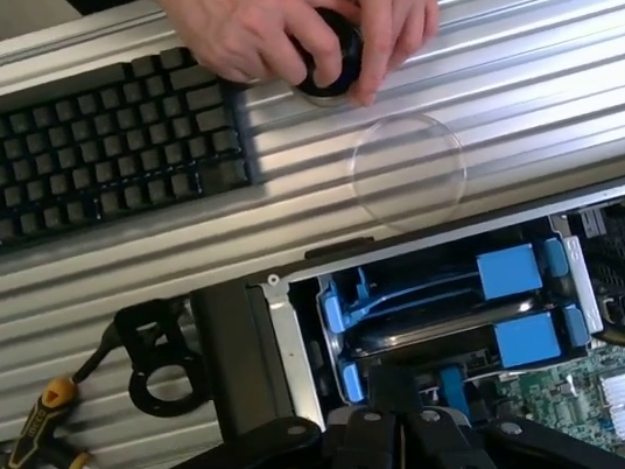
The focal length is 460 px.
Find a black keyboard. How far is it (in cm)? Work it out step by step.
Pixel: (97, 146)
Edges: (84, 73), (120, 216)
Span in the image = √((120 − 84)² + (216 − 73)²) = 147 px
True span ≈ 11.9 cm
Depth = focal length × true span / span in the image = 460 × 11.9 / 147 = 37.2 cm
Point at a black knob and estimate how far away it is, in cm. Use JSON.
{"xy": [351, 41], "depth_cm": 33.4}
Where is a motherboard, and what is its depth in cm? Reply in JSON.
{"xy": [605, 399], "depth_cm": 32.8}
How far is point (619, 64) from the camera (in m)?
0.374
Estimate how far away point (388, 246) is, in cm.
20.1
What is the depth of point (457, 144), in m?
0.378
